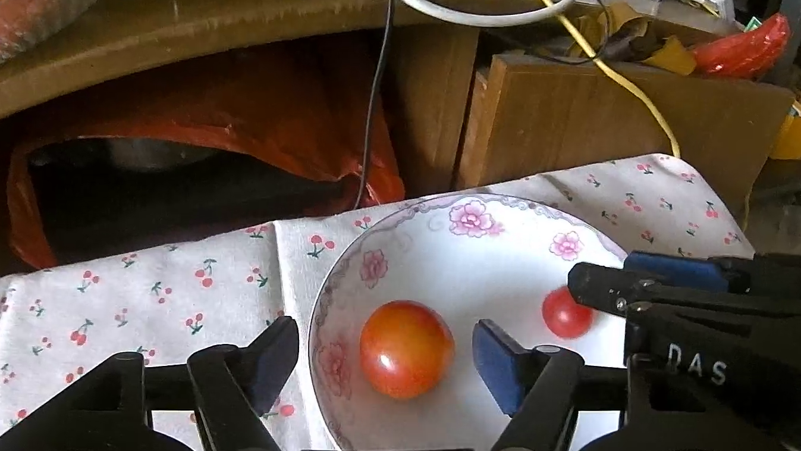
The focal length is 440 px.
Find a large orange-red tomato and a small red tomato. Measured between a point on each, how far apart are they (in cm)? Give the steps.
Large orange-red tomato: pixel (405, 348), depth ≈ 18.0 cm
Small red tomato: pixel (565, 315), depth ≈ 21.2 cm
Difference across the image ≈ 8.6 cm
Depth difference = 21.2 − 18.0 = 3.2 cm
Distance = √(difference across the image² + depth difference²) = √(8.6² + 3.2²) = 9.2 cm
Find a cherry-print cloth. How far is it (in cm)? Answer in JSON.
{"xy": [121, 299], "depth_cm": 23.6}
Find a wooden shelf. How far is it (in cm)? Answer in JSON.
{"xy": [245, 14], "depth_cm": 22.0}
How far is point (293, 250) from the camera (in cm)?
26.7
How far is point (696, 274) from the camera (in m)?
0.155
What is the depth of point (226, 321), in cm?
23.3
